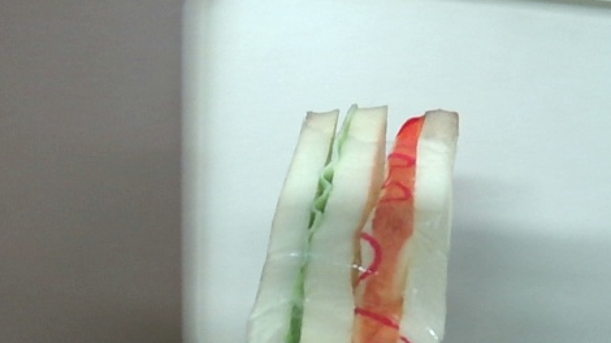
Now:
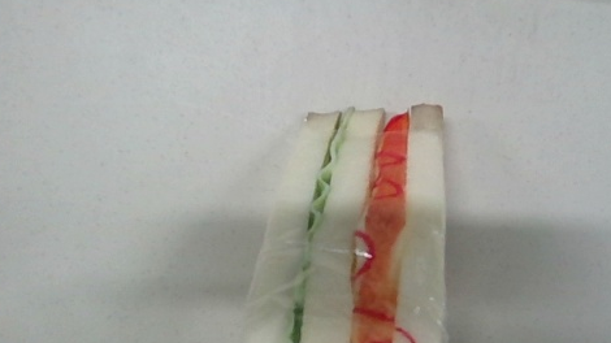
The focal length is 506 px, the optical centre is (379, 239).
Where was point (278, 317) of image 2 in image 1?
moved
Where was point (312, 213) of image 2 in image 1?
moved
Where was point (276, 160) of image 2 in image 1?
[418, 109]
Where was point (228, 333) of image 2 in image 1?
hidden
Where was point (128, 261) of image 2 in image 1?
hidden
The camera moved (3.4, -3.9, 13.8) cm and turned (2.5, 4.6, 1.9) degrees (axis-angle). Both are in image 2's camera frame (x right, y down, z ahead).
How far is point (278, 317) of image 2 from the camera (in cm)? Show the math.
In image 1: it moved, so can't triangulate
Estimated depth ≈ 11.8 cm
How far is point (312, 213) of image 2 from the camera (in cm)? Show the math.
In image 1: it moved, so can't triangulate
Estimated depth ≈ 13.5 cm
